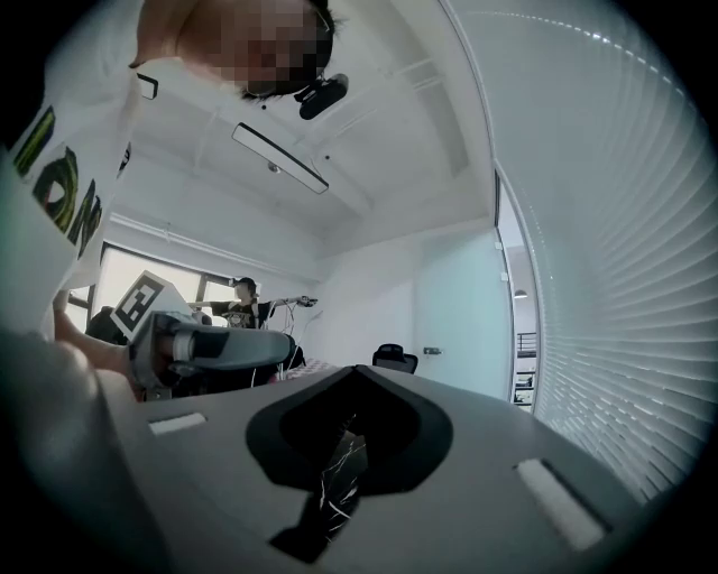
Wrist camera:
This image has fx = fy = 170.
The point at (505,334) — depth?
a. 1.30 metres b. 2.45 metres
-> a. 1.30 metres
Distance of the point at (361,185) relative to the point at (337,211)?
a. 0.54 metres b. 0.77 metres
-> b. 0.77 metres
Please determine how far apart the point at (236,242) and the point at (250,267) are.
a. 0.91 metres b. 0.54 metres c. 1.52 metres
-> b. 0.54 metres
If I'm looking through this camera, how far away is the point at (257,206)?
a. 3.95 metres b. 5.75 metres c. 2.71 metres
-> c. 2.71 metres
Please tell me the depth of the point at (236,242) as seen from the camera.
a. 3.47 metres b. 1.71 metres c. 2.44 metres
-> c. 2.44 metres
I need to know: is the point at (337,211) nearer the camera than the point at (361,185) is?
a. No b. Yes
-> a. No
